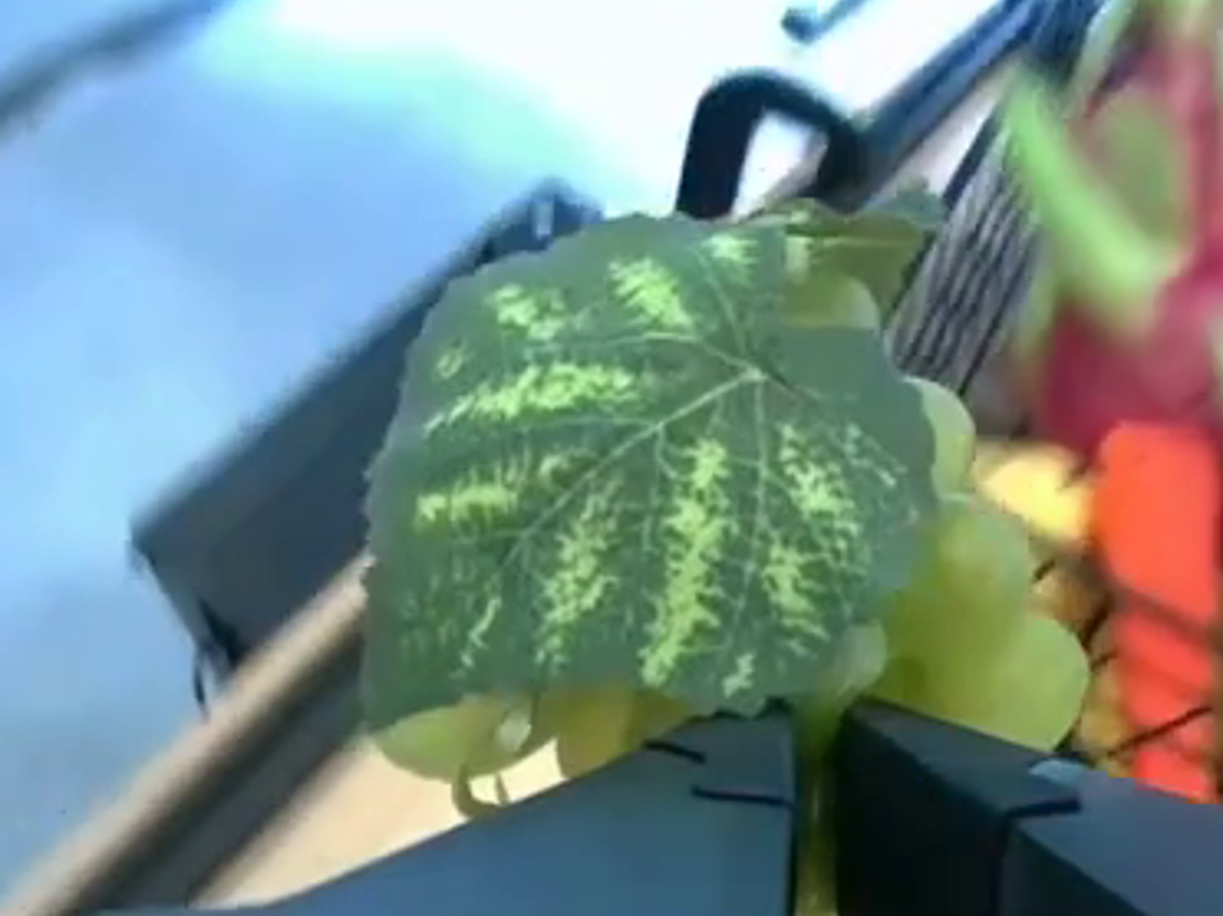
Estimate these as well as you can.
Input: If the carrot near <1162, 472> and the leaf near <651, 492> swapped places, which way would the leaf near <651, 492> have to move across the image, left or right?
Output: right
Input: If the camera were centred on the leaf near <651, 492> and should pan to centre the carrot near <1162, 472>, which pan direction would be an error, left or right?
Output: left
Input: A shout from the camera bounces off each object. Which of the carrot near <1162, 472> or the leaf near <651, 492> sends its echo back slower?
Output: the carrot
